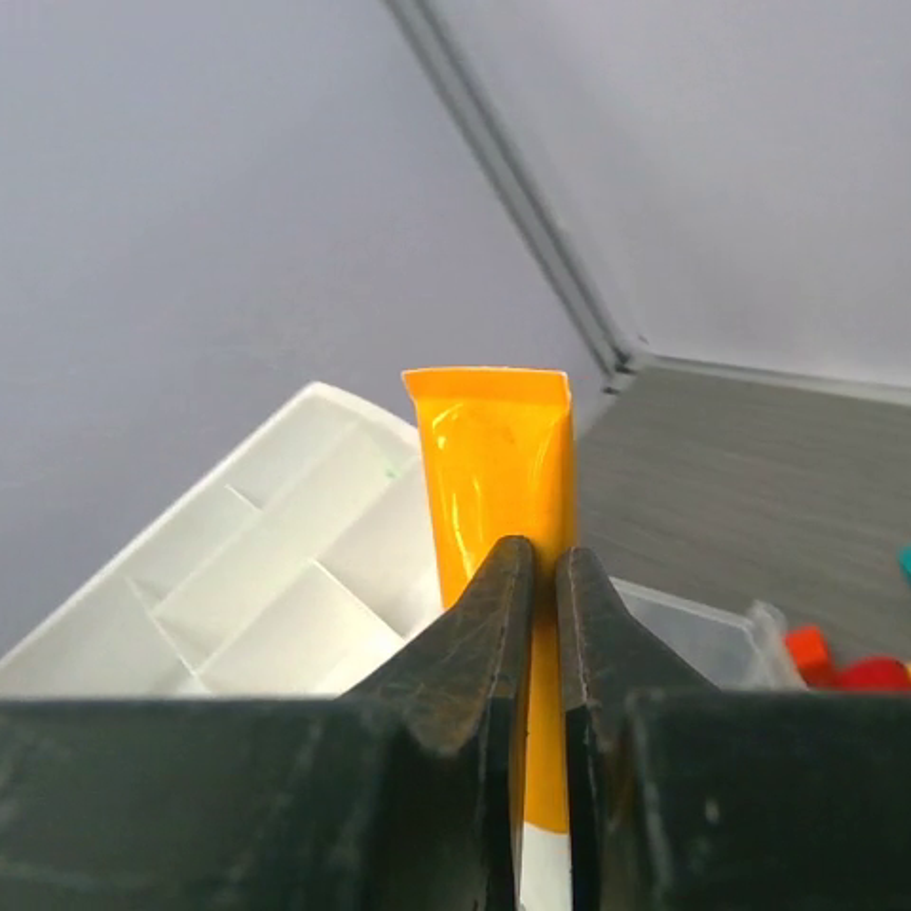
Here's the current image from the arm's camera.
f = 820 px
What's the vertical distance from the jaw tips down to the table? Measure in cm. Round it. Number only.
31
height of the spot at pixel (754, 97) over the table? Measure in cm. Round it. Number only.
23
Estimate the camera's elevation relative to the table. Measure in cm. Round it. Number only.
41
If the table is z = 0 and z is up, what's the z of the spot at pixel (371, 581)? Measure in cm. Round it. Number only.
22
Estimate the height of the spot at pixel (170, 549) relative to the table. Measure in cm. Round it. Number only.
25
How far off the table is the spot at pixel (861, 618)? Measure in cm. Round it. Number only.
0
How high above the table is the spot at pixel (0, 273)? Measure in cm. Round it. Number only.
37
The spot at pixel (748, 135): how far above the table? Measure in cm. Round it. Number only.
21
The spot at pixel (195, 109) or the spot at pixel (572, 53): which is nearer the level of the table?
spot at pixel (572, 53)
